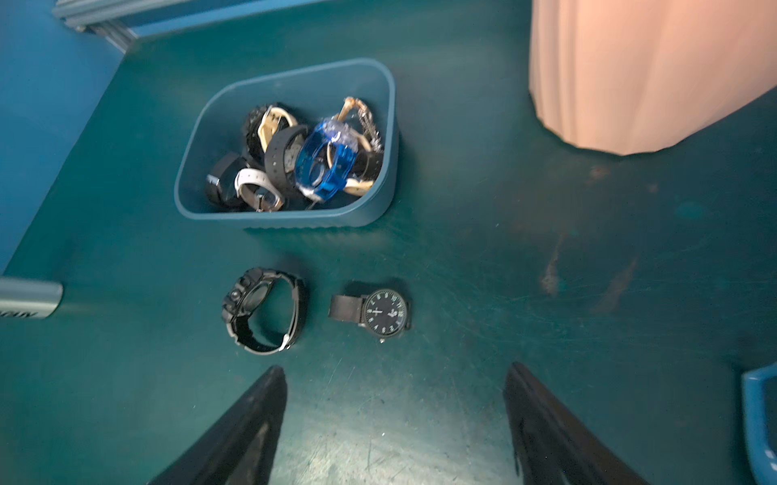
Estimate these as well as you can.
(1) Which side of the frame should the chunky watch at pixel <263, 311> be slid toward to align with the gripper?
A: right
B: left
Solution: A
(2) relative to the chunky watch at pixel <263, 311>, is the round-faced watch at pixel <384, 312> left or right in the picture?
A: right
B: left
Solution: A
